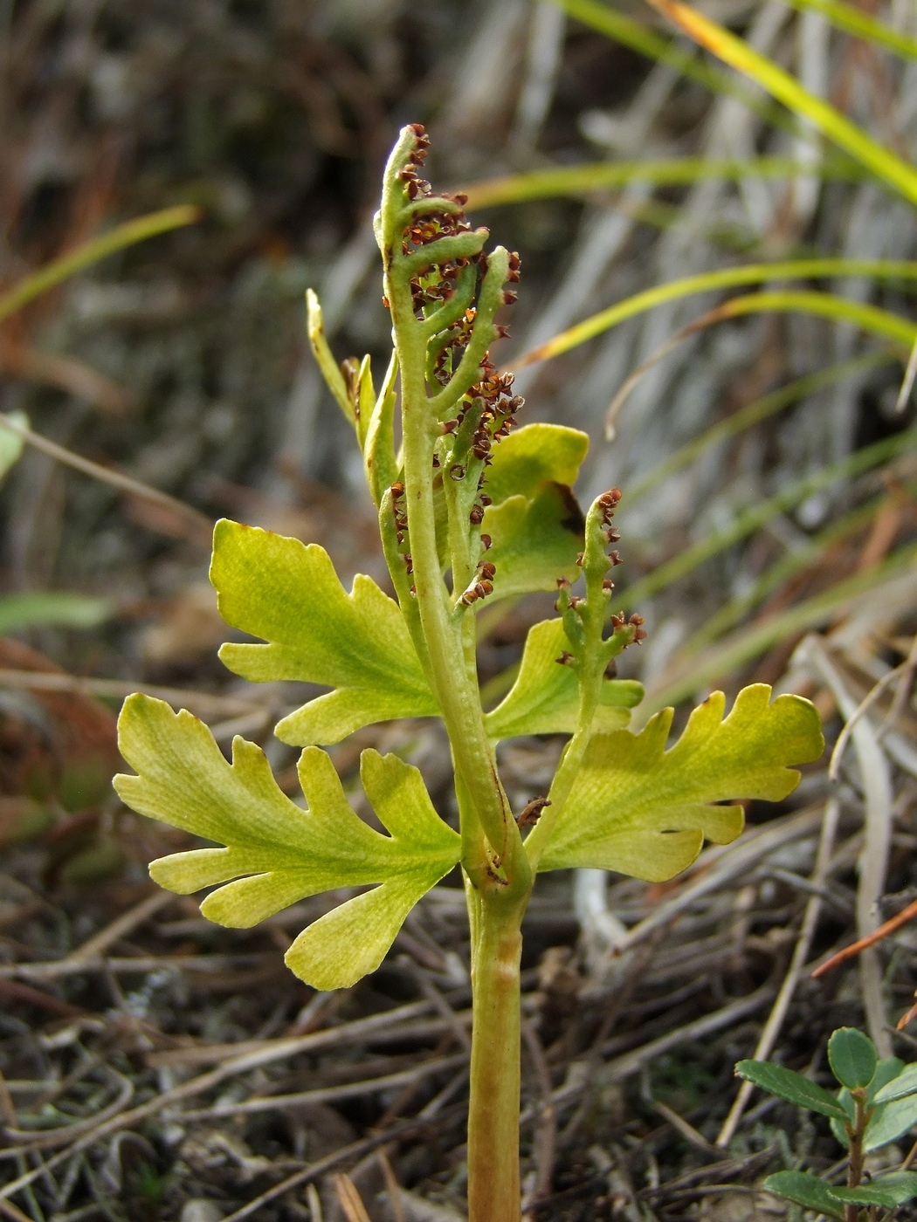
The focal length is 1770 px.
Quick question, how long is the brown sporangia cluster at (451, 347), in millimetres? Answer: 21
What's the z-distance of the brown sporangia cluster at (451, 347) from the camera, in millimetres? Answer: 79
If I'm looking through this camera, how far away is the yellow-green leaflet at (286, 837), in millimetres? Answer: 79
